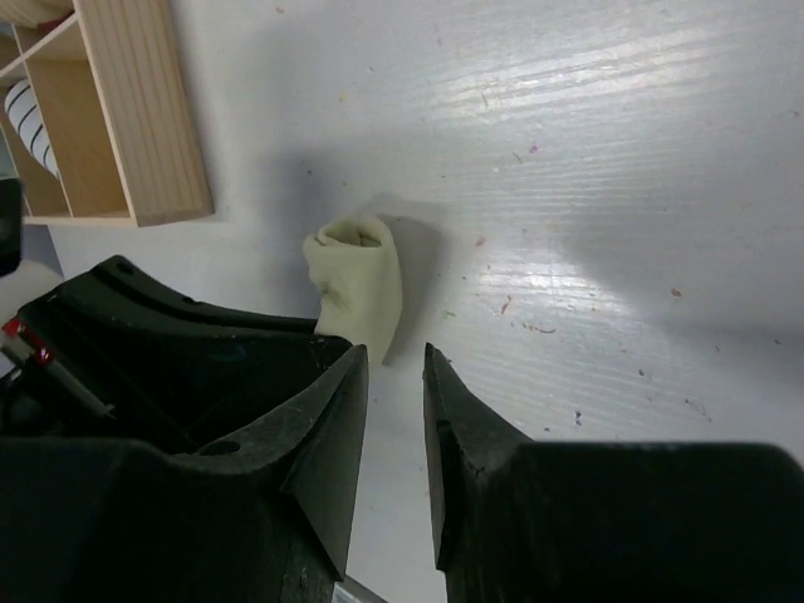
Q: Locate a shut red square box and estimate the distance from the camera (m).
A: no shut red square box in this image
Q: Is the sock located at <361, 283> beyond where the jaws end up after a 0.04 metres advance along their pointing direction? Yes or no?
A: yes
